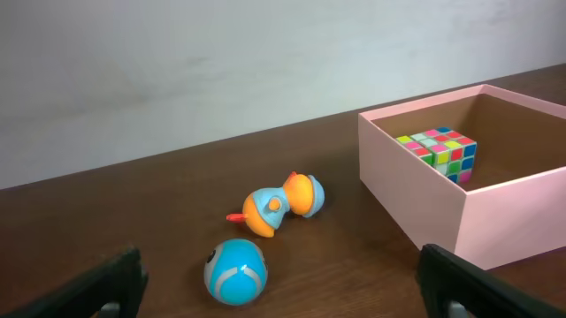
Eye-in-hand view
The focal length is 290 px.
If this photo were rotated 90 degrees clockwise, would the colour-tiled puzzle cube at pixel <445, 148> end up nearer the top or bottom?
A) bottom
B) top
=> A
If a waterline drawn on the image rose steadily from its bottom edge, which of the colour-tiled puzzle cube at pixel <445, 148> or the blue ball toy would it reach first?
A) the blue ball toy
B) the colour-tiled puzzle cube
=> A
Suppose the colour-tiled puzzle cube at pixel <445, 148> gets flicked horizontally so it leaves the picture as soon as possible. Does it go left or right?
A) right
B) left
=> A
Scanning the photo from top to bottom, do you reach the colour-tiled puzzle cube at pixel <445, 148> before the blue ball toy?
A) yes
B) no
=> A
